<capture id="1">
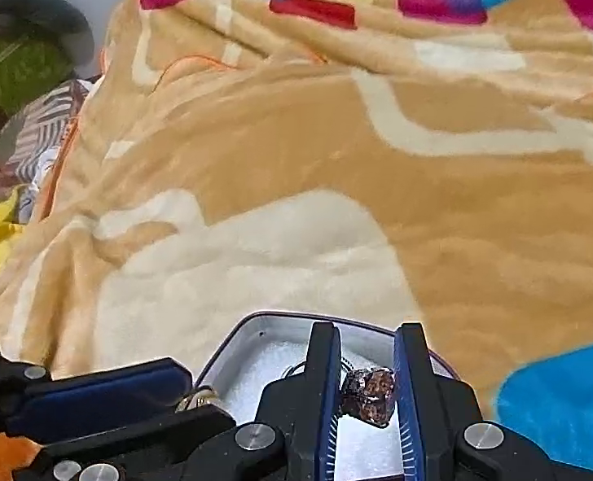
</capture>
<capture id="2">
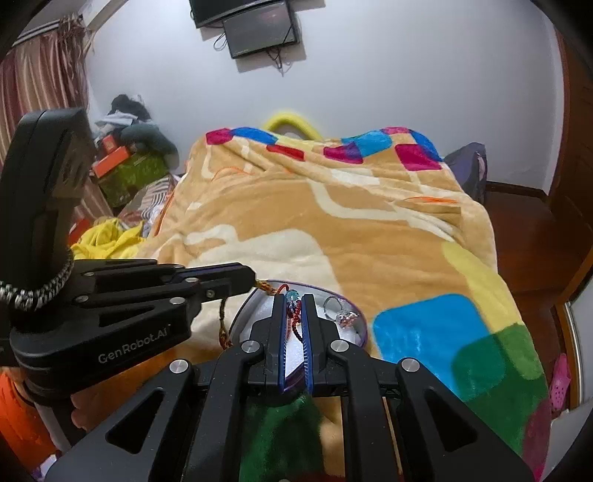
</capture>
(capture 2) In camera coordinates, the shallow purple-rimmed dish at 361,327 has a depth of 14.6 cm.
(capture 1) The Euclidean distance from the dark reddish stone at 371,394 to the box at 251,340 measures 8.4 cm.
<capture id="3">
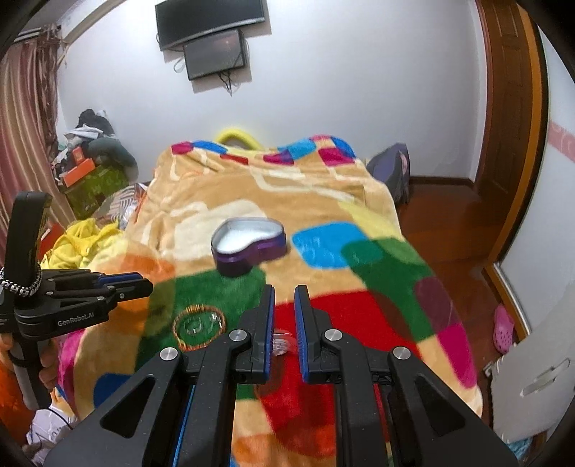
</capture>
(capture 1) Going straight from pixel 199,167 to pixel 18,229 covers 44.2 cm.
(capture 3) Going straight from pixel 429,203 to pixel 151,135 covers 218.6 cm.
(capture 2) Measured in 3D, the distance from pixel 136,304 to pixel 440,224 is 37.2 cm.
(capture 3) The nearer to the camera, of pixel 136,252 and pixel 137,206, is pixel 136,252.
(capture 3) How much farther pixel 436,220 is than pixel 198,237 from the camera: 86.1 cm.
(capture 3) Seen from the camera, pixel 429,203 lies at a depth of 136.5 cm.
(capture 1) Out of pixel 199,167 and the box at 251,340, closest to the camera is the box at 251,340.
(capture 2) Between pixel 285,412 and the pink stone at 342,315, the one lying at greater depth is the pink stone at 342,315.
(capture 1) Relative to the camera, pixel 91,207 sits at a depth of 35.0 cm.
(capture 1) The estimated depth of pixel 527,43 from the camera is 47.8 cm.
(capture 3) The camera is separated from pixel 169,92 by 119.5 cm.
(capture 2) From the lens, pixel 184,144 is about 149.3 cm away.
